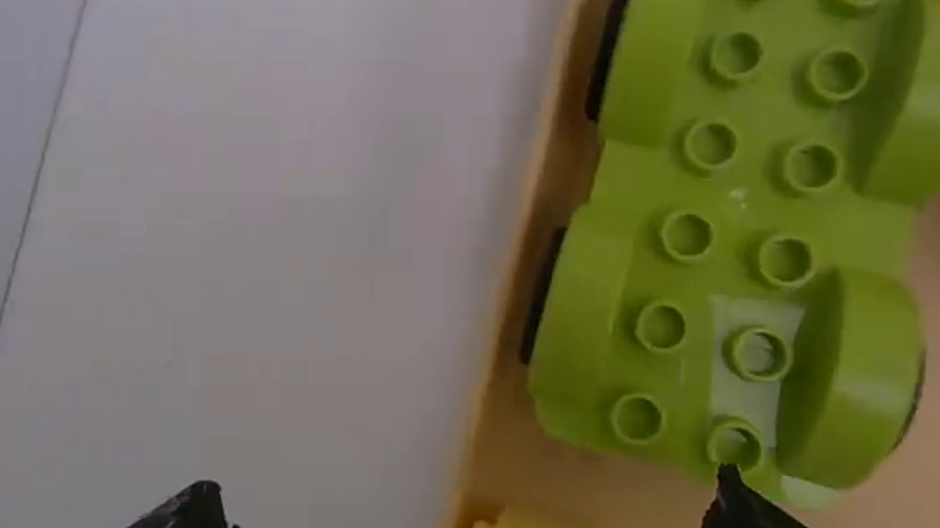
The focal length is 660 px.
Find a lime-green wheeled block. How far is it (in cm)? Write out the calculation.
Pixel: (794, 98)
Edge pixels: (600, 166), (908, 243)
Size in the image = √((908 − 600)² + (243 − 166)²) = 317 px
Actual size ≈ 5.4 cm
Distance from the camera = focal length × actual size / size in the image = 660 × 5.4 / 317 = 11.2 cm
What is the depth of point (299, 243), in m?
0.155
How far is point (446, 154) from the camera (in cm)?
14.9
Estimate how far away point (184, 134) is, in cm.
16.4
